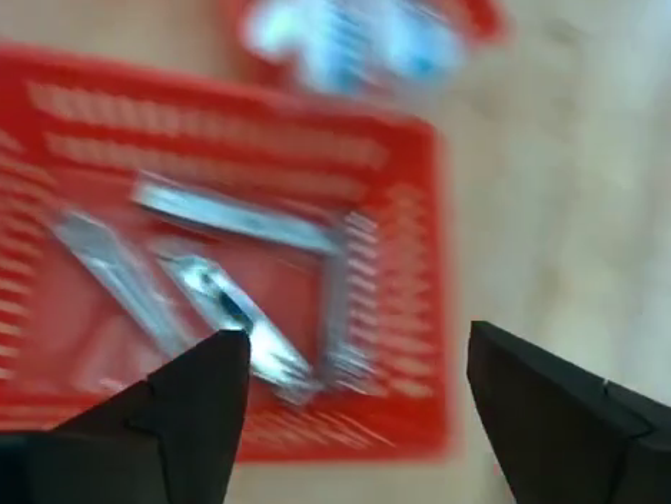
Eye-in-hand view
Quick one: the surface at (x=417, y=342) or the surface at (x=552, y=245), which is farther out from the camera?
Answer:
the surface at (x=552, y=245)
Depth comparison between the surface at (x=261, y=46) and the surface at (x=402, y=206): which is farther?
Answer:
the surface at (x=402, y=206)
Please report the distance between the lens and the surface at (x=286, y=470). No need to be exact.
Answer:
approximately 175 millimeters
Between the surface at (x=6, y=434) and the surface at (x=472, y=158), how much farther out is the latter? No need to be exact.
Answer:
approximately 209 millimeters
Work out how far the surface at (x=417, y=342) is from the surface at (x=402, y=206). No need to be exact.
Answer:
approximately 52 millimeters
